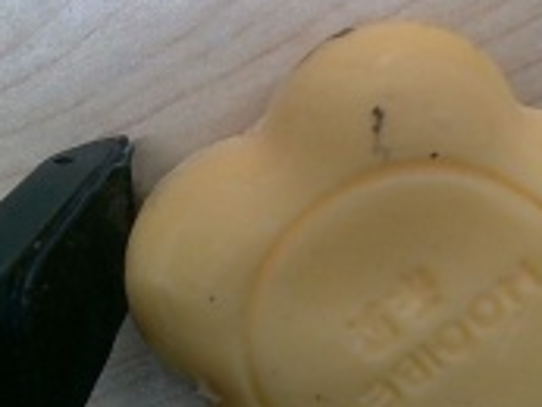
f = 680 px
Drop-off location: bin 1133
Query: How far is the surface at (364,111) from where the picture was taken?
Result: 64 mm.
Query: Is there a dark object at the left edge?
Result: Yes, there is.
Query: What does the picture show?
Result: A yellow, scalloped object with a round, embossed center lies on a pale wood-grain surface, with a dark gripper finger to its left.
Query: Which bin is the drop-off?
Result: Bin 1133
